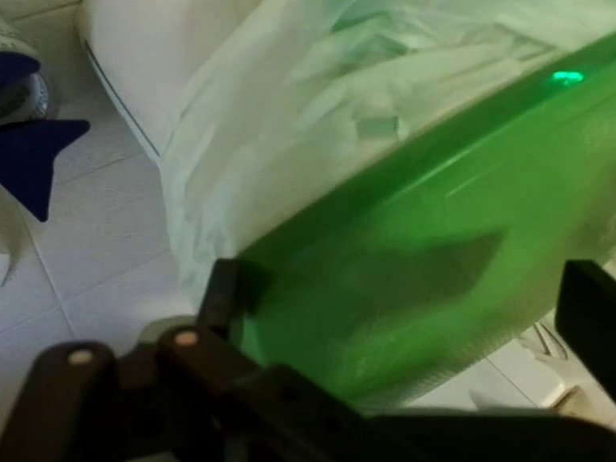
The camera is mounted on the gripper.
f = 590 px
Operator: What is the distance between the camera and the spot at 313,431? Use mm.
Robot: About 84mm
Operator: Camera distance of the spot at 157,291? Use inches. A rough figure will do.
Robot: About 19in
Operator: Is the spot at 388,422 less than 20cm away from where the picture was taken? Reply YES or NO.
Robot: YES
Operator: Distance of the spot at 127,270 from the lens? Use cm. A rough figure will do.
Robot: About 44cm
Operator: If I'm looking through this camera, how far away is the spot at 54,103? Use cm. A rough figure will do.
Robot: About 26cm
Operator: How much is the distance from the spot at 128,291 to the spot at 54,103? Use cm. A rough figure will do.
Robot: About 22cm
